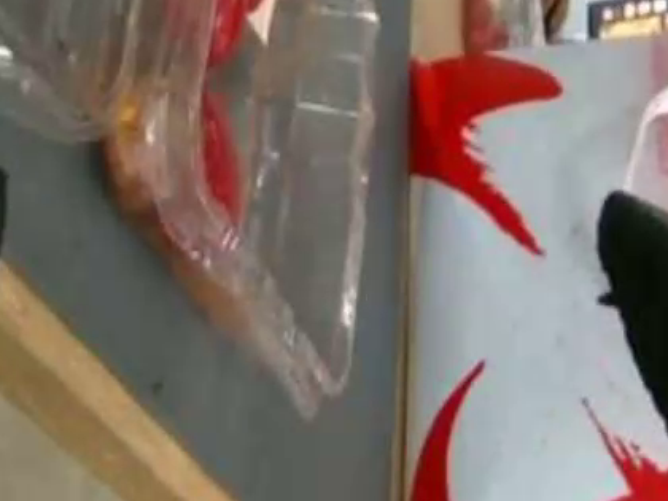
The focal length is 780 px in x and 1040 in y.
Please tell me whether the surface at column 519, row 137 or the surface at column 352, row 468 is farther from the camera.
Answer: the surface at column 519, row 137
Please tell me whether the surface at column 142, row 333 or the surface at column 163, row 45 is farther from the camera.
Answer: the surface at column 142, row 333
Please tell me whether the surface at column 331, row 365 or the surface at column 419, row 27 is farther from the camera.
Answer: the surface at column 419, row 27
Estimate the real-world distance between the surface at column 331, row 365 and the surface at column 352, row 468. Answer in inches.
Answer: 5.0 inches
